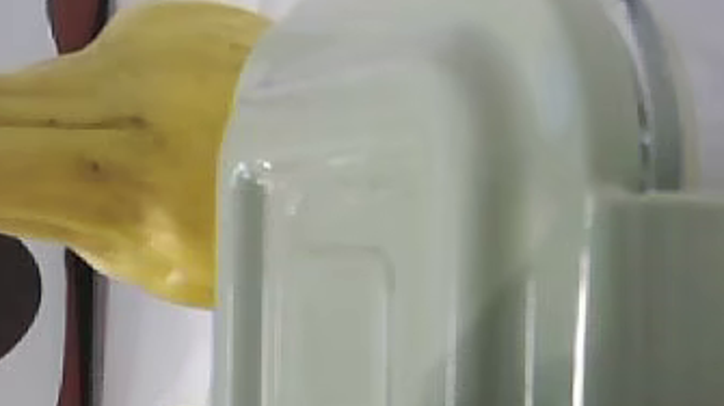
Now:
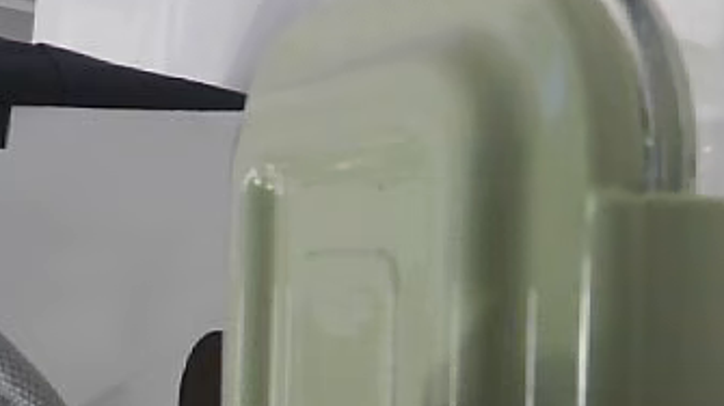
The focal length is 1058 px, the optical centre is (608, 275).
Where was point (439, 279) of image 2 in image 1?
moved
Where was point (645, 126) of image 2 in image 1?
moved
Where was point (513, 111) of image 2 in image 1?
moved
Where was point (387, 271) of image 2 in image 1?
moved
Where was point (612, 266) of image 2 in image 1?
moved
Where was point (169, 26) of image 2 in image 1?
out of view
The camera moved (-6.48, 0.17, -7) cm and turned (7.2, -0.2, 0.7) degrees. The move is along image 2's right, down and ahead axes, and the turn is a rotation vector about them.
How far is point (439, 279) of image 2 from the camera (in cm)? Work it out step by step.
Match in image 1: it moved, so can't triangulate
Estimated depth ≈ 12.2 cm
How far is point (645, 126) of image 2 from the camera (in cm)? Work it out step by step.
Match in image 1: it moved, so can't triangulate
Estimated depth ≈ 11.5 cm
